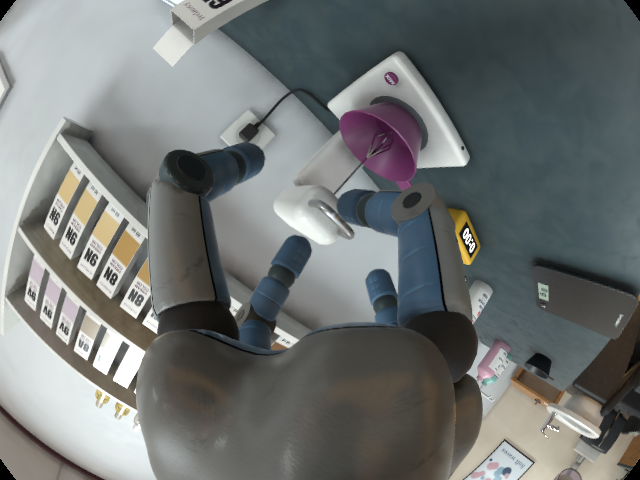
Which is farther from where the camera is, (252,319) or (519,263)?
(519,263)

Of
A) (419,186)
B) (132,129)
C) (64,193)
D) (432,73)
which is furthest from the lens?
(132,129)

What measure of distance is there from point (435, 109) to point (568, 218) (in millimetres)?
226

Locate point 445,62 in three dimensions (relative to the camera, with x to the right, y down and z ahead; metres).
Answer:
(0.133, -0.188, 0.171)

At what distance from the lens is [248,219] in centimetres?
47.3

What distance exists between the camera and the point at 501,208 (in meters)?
0.282

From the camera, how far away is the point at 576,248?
18.5 centimetres

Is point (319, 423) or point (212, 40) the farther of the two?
point (212, 40)

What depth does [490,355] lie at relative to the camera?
0.717m

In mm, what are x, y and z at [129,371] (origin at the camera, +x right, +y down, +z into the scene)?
(-424, 293, 338)

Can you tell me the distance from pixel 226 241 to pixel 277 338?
22.8 centimetres

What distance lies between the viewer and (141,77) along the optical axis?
31.4cm

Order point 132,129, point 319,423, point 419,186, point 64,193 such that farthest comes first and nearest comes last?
1. point 132,129
2. point 64,193
3. point 419,186
4. point 319,423

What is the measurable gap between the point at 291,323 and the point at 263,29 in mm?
610

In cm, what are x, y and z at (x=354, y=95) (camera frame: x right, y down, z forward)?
(5.1, -21.2, 29.5)

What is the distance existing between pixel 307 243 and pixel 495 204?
31.3 cm

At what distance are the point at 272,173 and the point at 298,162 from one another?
0.062m

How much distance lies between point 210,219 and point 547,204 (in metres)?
0.355

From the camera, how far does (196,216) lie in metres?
0.061

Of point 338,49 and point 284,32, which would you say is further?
point 284,32

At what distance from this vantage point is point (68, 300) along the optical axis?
0.266 meters

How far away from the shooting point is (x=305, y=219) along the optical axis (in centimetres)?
23.8

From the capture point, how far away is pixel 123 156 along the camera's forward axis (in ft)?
1.130
